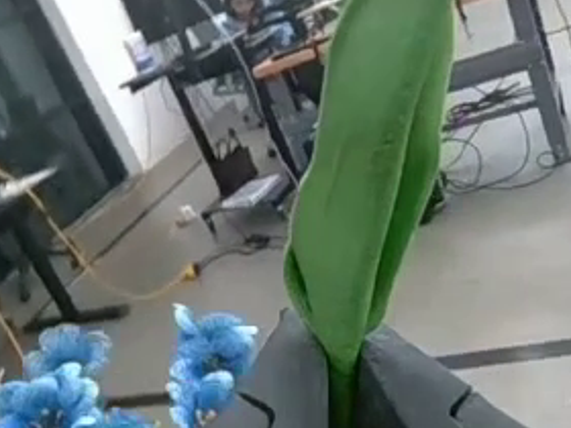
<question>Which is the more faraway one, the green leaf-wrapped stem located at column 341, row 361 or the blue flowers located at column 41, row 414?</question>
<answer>blue flowers</answer>
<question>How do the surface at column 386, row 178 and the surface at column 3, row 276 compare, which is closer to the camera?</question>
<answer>surface at column 386, row 178</answer>
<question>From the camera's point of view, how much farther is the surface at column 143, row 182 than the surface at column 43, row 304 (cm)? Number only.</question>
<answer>173</answer>
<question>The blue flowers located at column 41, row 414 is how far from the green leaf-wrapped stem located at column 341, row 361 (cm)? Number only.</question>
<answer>17</answer>
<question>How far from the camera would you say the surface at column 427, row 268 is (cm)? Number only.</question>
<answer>256</answer>
